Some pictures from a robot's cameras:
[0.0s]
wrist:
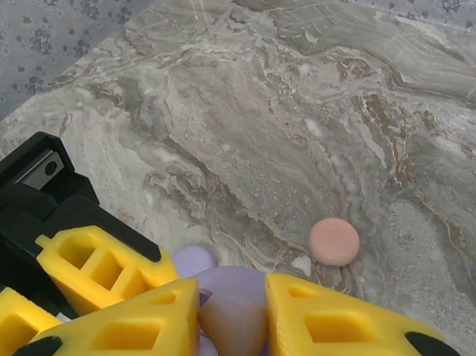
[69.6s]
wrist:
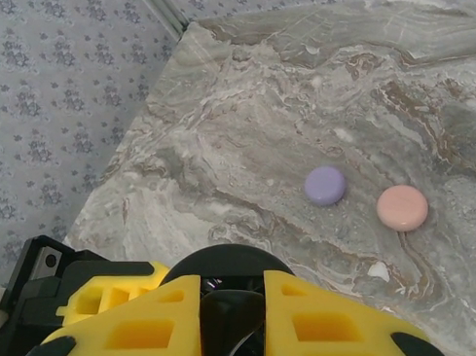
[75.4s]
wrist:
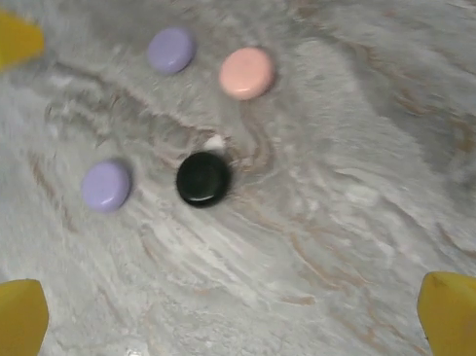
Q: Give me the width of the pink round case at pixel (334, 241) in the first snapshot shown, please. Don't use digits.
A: forty-nine millimetres
